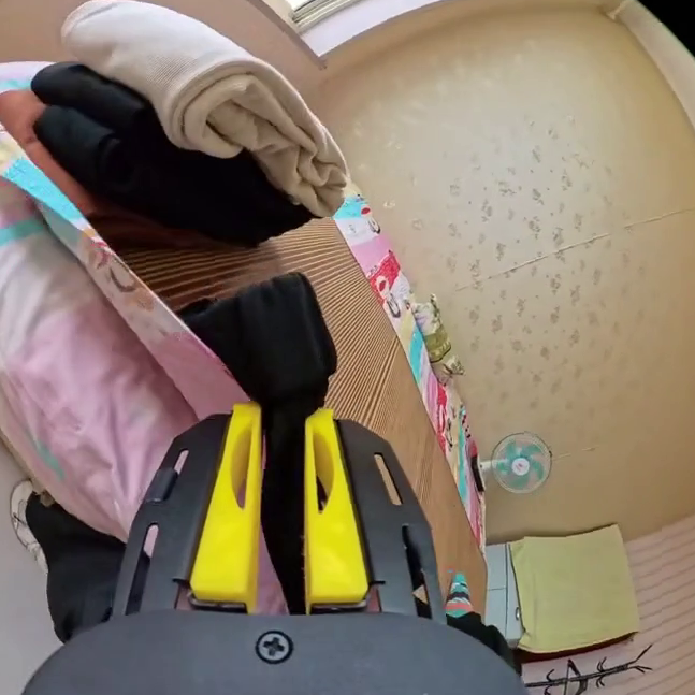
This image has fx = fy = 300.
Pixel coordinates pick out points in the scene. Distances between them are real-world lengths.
d(the point at (483, 204), the point at (446, 346)):
0.8 m
which nearer the point at (446, 346) vs the point at (103, 207):
the point at (103, 207)
the point at (536, 332) z distance from camera:
1.7 m
farther one between the point at (467, 367) and the point at (483, 204):
the point at (467, 367)
